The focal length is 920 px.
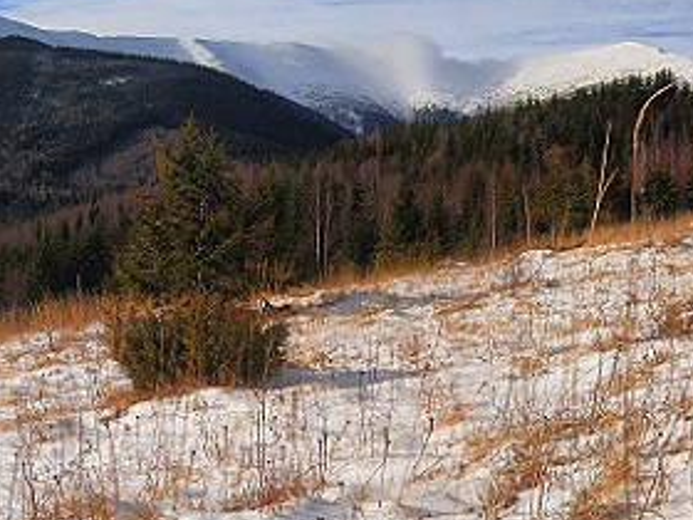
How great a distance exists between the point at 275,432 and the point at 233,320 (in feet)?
9.63

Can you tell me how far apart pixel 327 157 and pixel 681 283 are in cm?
6724

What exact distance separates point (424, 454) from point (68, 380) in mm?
5405

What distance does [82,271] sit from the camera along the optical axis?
52821mm

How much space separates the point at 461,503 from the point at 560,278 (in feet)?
29.1

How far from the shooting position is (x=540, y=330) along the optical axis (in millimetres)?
7979

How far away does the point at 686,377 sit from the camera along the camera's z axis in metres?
4.98

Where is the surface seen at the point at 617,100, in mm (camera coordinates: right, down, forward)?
(17061, -10054, 58948)

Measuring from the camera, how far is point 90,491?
4.12 m

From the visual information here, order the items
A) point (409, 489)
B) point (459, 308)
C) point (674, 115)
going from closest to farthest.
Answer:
1. point (409, 489)
2. point (459, 308)
3. point (674, 115)

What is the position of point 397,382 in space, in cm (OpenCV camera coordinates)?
(35, 88, 654)

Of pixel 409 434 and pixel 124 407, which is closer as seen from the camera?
pixel 409 434

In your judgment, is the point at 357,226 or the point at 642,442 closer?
the point at 642,442

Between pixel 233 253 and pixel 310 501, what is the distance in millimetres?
7571

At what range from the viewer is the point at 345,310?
14570 millimetres

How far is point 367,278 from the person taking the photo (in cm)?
2018

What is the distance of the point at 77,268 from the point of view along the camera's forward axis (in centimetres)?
5254

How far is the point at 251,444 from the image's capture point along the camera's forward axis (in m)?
5.04

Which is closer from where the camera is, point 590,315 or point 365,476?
point 365,476

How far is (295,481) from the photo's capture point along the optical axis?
4255 mm

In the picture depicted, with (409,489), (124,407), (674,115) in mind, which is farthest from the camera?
(674,115)

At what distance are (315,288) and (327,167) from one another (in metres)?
50.8

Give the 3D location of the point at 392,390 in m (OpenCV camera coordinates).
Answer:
(0.30, 0.90, 6.28)
